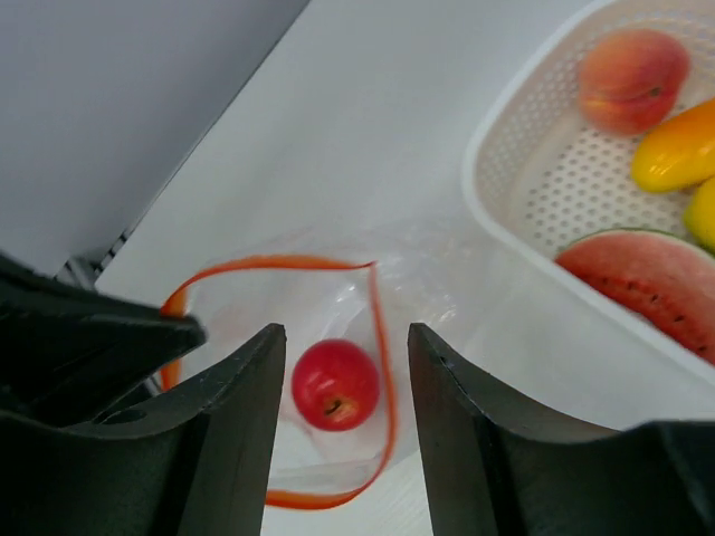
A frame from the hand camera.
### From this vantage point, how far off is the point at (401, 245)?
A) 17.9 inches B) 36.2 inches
A

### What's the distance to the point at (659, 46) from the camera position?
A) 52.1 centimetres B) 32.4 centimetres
B

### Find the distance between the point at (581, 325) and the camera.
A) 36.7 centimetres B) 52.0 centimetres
A

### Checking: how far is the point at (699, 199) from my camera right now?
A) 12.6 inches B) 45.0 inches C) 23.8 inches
A

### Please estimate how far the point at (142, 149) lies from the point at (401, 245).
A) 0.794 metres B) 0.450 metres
B

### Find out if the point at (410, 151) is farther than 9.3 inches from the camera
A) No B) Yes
B

